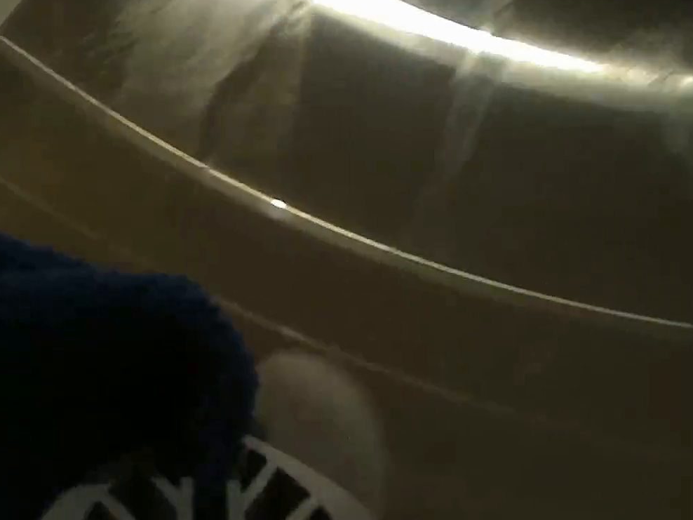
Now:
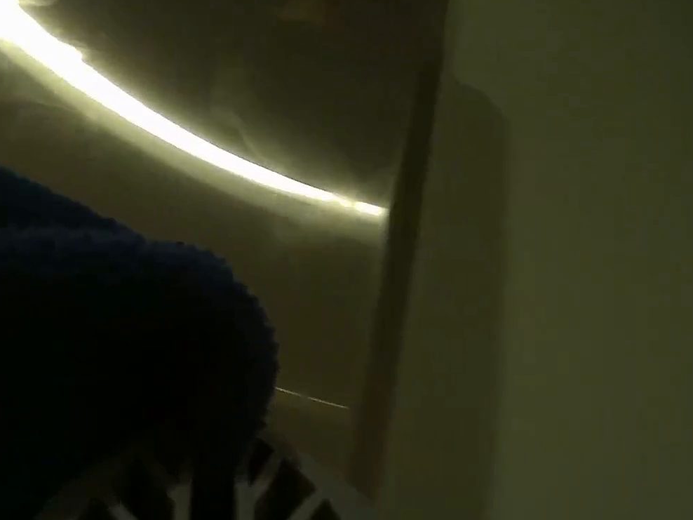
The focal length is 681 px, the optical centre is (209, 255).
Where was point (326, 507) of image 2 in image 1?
on the gripper
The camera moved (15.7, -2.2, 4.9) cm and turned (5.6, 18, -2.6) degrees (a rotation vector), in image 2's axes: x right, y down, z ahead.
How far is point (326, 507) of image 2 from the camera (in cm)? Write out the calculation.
Same point in image 1: it moves with the camera, so can't triangulate
Depth ≈ 9.3 cm
